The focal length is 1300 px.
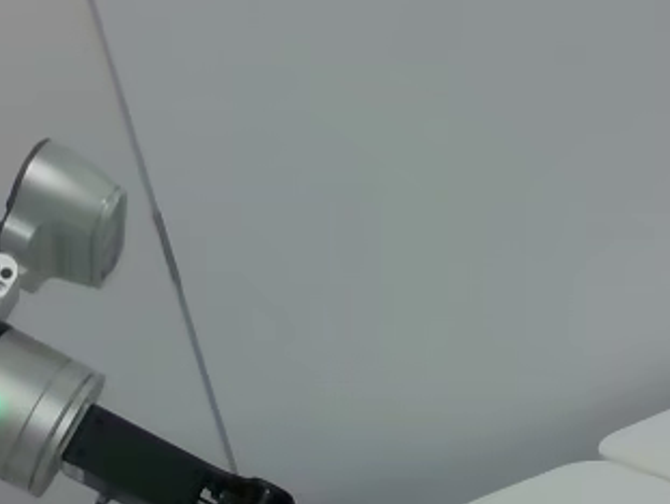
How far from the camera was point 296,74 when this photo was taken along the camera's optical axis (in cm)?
79.6

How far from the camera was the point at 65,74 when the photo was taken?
75.6cm

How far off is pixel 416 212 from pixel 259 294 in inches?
4.48

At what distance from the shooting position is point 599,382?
2.883ft

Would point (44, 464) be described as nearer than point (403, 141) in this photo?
Yes

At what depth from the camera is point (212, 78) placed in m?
0.782

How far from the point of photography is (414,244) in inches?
32.66

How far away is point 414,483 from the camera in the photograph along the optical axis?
846 millimetres

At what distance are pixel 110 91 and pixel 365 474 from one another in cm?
28.9

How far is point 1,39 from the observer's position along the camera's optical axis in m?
0.744

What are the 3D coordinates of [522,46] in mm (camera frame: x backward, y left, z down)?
(-837, -119, -130)

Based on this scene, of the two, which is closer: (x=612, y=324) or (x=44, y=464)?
(x=44, y=464)

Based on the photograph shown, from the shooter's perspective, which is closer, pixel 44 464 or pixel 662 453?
pixel 44 464

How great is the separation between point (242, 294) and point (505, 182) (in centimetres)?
18.6

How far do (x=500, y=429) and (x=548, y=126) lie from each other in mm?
201

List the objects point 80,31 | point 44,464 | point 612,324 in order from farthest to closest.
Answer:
point 612,324
point 80,31
point 44,464

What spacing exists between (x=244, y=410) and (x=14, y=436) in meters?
0.326

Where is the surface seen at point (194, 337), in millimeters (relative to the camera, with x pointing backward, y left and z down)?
(-794, 86, 52)

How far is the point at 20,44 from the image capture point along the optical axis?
747mm

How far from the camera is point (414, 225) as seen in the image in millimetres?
828

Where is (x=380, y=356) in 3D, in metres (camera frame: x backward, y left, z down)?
(-0.830, -0.029, 0.067)

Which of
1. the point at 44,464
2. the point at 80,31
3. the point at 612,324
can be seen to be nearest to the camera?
the point at 44,464

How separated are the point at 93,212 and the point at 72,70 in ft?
0.768
